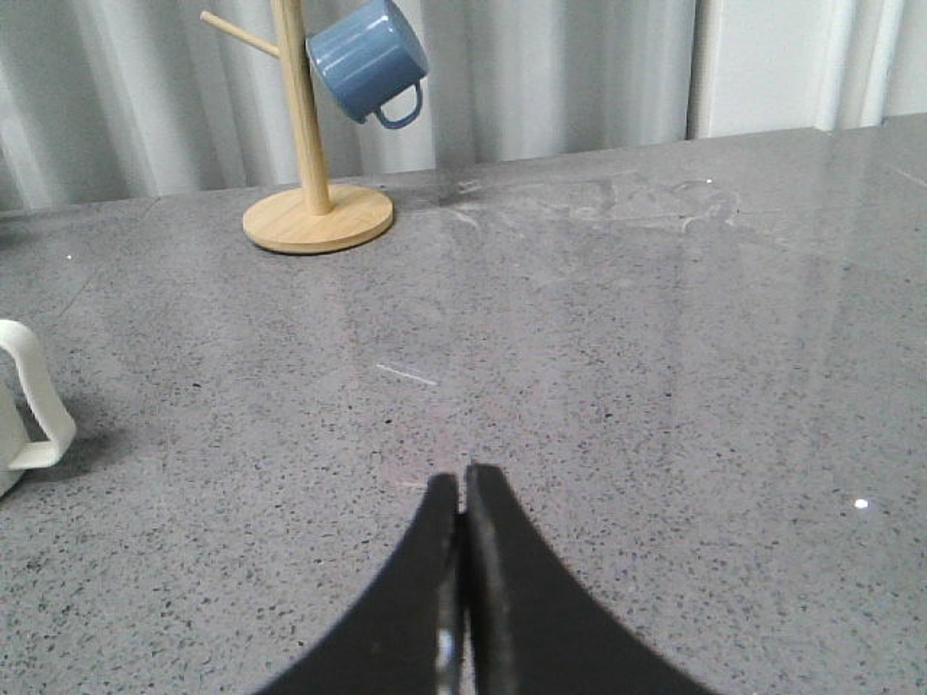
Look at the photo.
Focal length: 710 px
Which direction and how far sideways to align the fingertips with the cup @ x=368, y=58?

Something like 65mm left.

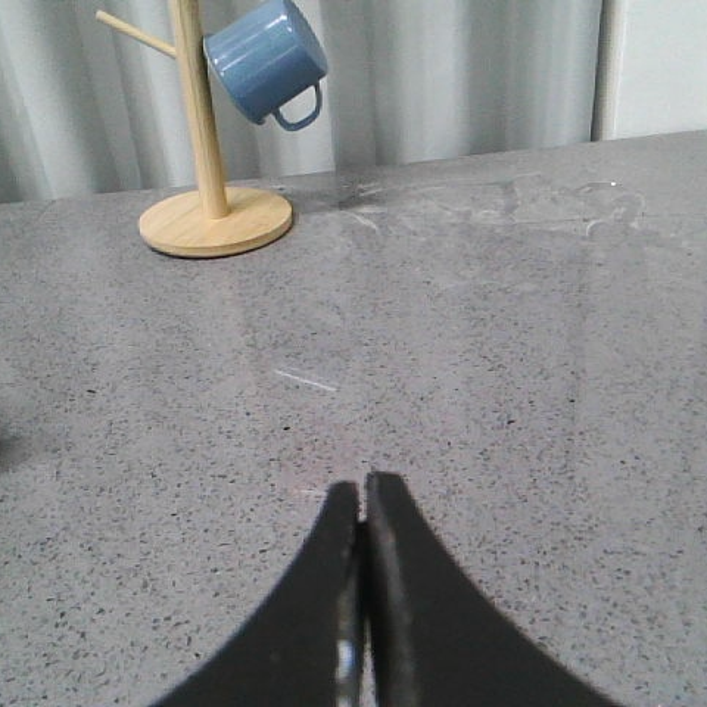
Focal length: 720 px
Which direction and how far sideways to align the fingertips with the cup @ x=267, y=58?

Something like 65mm left.

